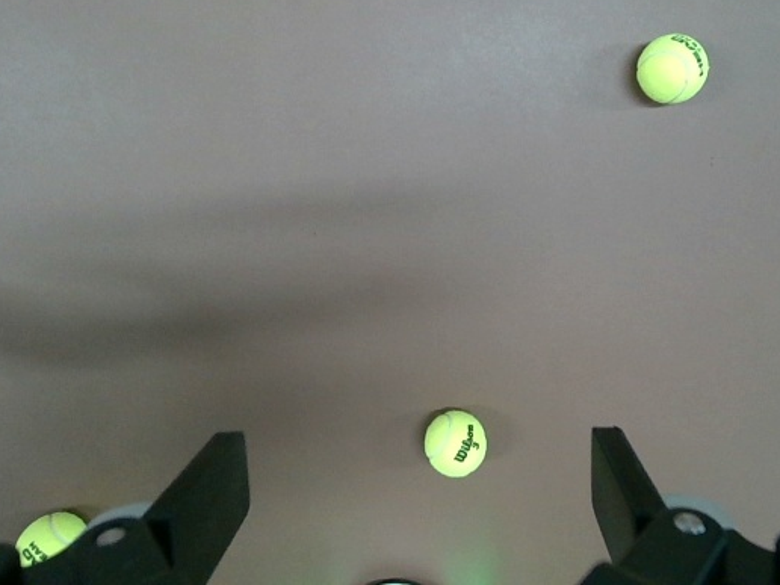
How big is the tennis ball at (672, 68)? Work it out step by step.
Actual size ≈ 6.4 cm
Endpoints: (648, 44), (695, 92)
Size in pixels = √((695 − 648)² + (92 − 44)²) = 67 px
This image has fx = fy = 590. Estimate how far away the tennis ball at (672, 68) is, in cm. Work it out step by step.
Depth = focal length × actual size / size in pixels = 590 × 6.4 / 67 = 56.4 cm
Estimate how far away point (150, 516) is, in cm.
11.2
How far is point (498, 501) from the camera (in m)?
0.70
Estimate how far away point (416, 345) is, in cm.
65.4
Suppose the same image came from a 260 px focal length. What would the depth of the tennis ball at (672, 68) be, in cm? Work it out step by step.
Depth = focal length × actual size / size in pixels = 260 × 6.4 / 67 = 24.8 cm
